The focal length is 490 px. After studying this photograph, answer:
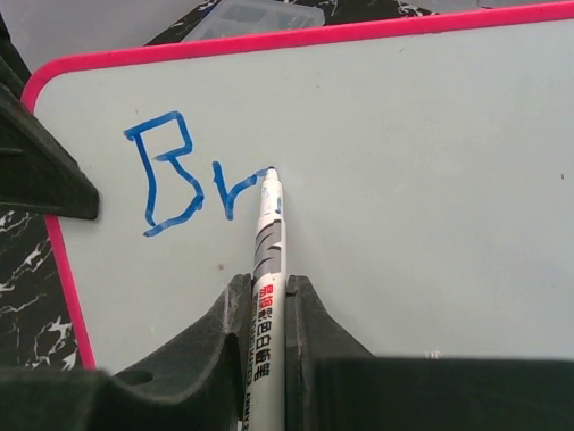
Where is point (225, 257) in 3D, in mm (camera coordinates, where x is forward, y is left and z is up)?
(198, 25, -17)

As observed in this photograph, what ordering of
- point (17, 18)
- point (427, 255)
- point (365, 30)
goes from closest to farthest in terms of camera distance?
point (365, 30)
point (427, 255)
point (17, 18)

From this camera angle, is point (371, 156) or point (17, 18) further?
point (17, 18)

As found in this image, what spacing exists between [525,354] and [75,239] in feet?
0.620

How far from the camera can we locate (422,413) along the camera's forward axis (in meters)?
0.031

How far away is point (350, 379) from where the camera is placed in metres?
0.033

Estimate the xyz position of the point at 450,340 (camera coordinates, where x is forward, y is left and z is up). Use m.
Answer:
(0.198, -0.067, -0.051)

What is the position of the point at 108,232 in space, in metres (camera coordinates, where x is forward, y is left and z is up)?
(0.200, 0.072, -0.007)

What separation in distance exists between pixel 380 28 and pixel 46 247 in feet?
1.343

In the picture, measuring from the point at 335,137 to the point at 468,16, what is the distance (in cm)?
5.9

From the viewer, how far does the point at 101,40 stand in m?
0.651

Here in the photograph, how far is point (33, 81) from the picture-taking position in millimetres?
187

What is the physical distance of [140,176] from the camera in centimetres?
19.2

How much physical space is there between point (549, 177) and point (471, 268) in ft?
0.142

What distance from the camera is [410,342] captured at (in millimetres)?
201

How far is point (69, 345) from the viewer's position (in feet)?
1.330

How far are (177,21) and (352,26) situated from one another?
637mm

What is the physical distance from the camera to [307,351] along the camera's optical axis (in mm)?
85

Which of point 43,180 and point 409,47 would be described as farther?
point 43,180

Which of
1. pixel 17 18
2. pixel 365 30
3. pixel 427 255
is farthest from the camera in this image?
pixel 17 18

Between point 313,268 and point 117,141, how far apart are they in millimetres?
90

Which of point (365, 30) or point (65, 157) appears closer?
point (365, 30)

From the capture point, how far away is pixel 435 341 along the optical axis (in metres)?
0.199
